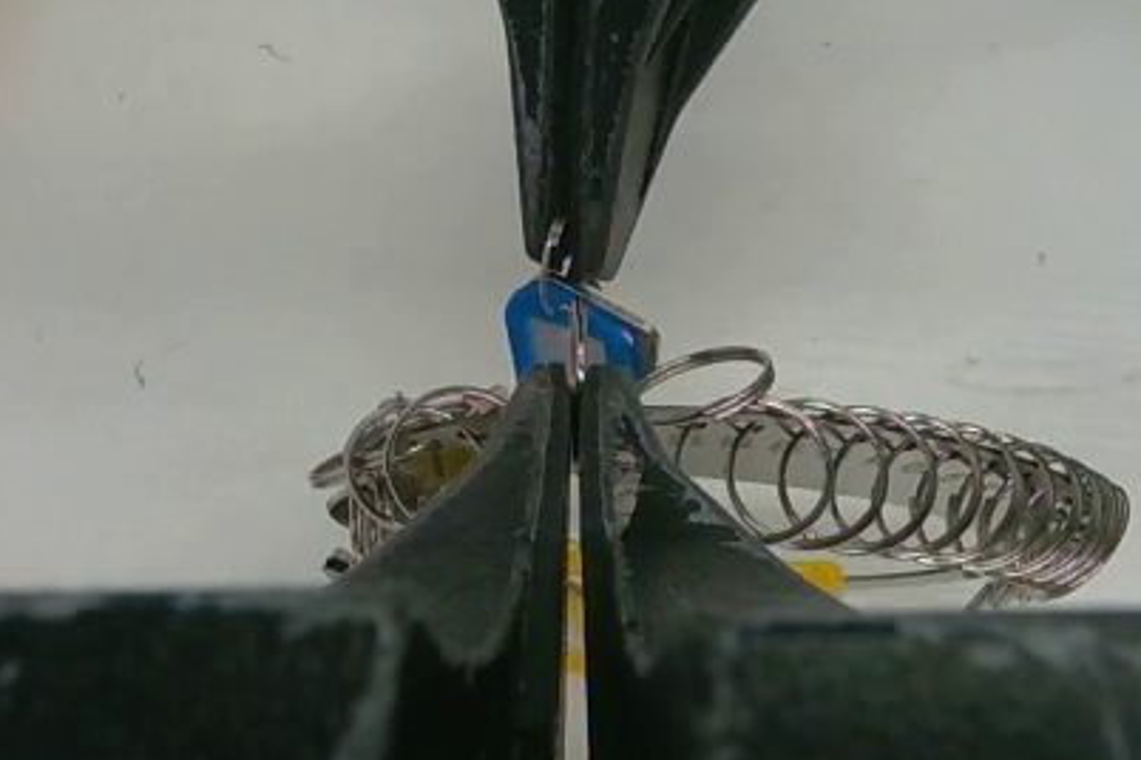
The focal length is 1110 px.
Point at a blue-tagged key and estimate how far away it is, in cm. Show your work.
Pixel: (535, 296)
Edge pixels: (506, 326), (653, 330)
Size in pixels = √((653 - 506)² + (330 - 326)²) = 147 px
True size ≈ 2.3 cm
Distance from the camera = focal length × true size / size in pixels = 1110 × 2.3 / 147 = 17.4 cm
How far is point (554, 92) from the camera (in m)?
0.146
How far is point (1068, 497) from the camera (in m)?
0.170
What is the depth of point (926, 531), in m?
0.166
